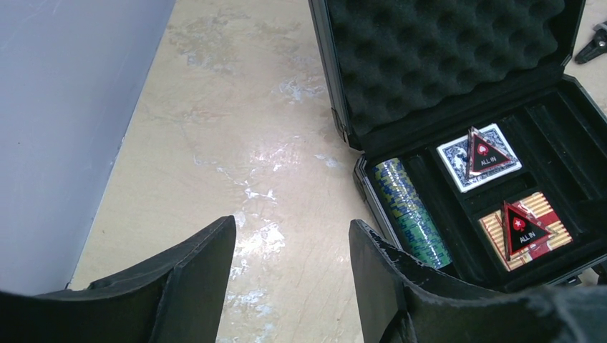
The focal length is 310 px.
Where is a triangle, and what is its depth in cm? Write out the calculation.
Location: (527, 232)
Endpoints: (508, 204), (531, 247)
Size in the image = √((531 − 508)² + (247 − 204)²) = 49 px
True size ≈ 5.5 cm
Depth = focal length × true size / size in the image = 310 × 5.5 / 49 = 34.8 cm
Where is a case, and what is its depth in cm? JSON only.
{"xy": [441, 66], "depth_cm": 36.2}
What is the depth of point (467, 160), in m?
0.388
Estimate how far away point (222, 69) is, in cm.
46.0
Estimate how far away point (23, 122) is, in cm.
31.0
